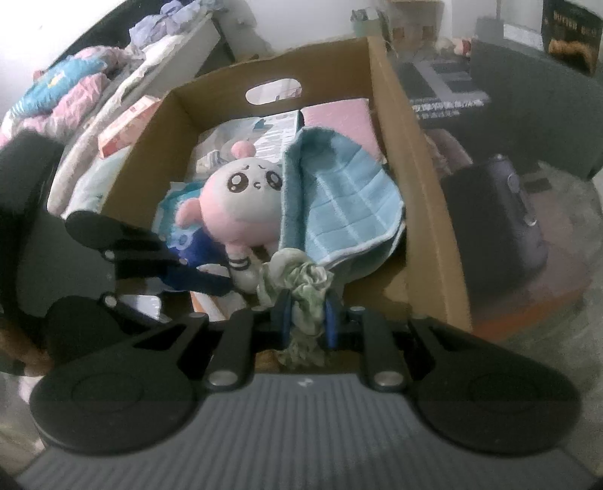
Along the camera's viewing axis, point 361,200 is 24.0 centimeters out.
Along the camera's viewing axis, point 241,43 is 159.2 centimeters out.
Along the camera's viewing axis, point 133,243 is 18.6 centimeters out.
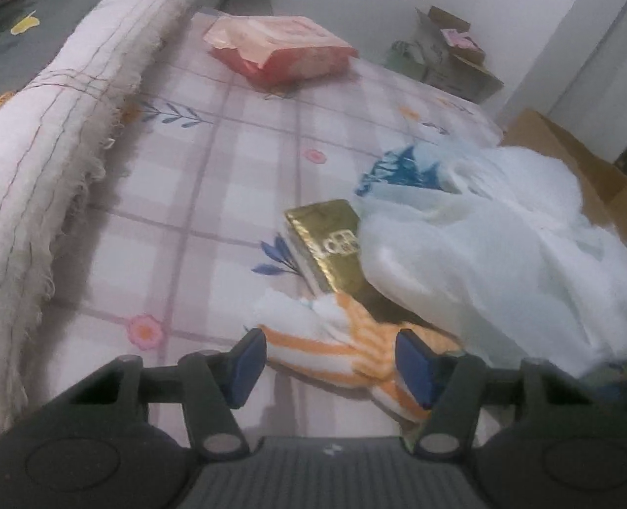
Along the camera's viewing axis, point 583,227 is 19.1 centimeters out.
Along the camera's viewing axis, point 520,88 is 133.5 centimeters out.
Along the camera's viewing axis, point 382,187 is 22.7 centimeters out.
